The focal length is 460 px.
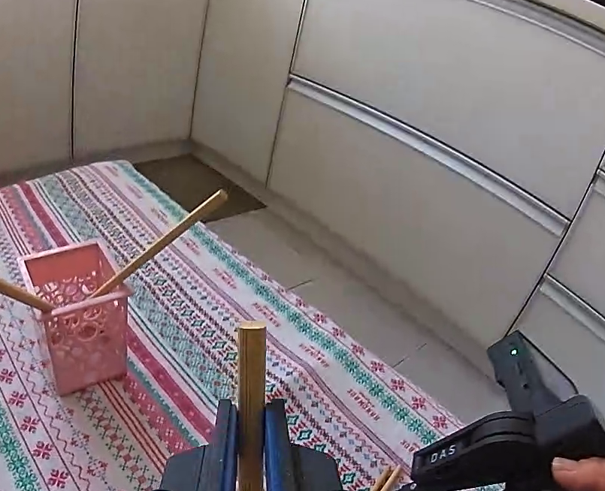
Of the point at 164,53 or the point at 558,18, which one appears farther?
the point at 164,53

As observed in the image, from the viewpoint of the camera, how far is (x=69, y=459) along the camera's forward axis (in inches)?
11.39

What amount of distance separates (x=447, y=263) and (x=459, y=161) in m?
0.211

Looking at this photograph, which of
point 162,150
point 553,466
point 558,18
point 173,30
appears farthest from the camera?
point 162,150

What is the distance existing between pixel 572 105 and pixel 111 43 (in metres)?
1.080

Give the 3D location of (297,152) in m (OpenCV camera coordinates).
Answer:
(-0.011, -0.233, 1.150)

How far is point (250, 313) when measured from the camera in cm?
47.8

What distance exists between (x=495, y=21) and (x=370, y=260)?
1.983 ft

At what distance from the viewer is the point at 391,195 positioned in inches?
38.58

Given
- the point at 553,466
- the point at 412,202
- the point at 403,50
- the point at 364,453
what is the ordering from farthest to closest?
the point at 412,202, the point at 403,50, the point at 364,453, the point at 553,466

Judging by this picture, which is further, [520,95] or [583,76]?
[520,95]

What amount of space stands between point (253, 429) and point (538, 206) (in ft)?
2.574

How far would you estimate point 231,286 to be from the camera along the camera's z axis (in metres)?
0.509

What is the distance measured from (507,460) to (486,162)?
68.9 centimetres

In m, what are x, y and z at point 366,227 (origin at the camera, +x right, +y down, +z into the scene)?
(0.146, -0.042, 1.056)

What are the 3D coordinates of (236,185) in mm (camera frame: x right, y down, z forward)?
(-198, -186, 1395)

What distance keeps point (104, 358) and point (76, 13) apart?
100.5 centimetres

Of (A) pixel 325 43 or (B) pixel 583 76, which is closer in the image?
(B) pixel 583 76

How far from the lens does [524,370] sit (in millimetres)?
257

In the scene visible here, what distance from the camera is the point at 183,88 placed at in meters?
1.332

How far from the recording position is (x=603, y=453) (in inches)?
7.12

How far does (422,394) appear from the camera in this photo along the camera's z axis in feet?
1.422

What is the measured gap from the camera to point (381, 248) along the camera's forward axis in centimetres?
104.1
